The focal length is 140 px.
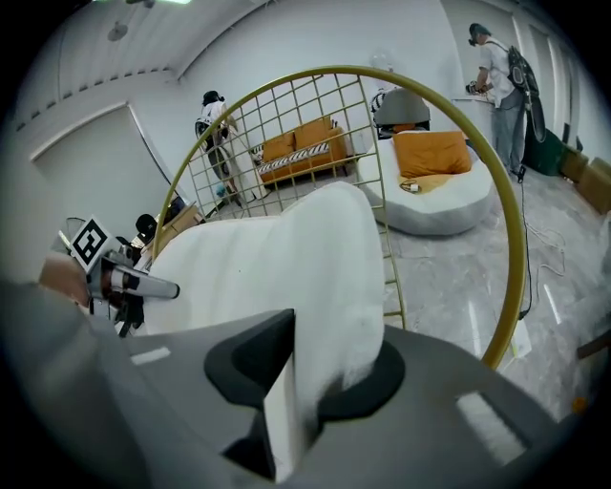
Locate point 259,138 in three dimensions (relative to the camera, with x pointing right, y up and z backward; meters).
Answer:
(-0.809, 1.647, -1.965)

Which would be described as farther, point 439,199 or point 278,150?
point 278,150

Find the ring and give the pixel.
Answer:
(511, 220)

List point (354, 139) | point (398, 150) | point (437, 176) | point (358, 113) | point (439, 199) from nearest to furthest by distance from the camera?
point (439, 199)
point (437, 176)
point (398, 150)
point (358, 113)
point (354, 139)

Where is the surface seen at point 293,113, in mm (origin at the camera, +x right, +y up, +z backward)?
(-221, 1777, -1603)

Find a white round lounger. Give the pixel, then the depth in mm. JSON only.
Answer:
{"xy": [439, 210], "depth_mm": 560}

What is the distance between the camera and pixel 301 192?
1624 mm

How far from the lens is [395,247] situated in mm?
705

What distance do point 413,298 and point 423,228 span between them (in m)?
0.37

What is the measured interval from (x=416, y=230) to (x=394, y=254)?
0.19m

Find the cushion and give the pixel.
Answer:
[276, 278]

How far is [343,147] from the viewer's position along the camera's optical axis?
1.41 metres

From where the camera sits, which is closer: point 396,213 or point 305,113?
point 396,213

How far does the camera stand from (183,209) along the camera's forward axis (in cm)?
156.4

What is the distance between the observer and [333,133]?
1243 millimetres

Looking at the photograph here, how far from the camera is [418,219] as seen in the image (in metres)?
0.63

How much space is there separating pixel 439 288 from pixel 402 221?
390 mm

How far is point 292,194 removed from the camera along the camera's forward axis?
167.0cm

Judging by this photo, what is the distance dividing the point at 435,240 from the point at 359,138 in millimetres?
1732

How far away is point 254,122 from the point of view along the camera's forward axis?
1777 millimetres
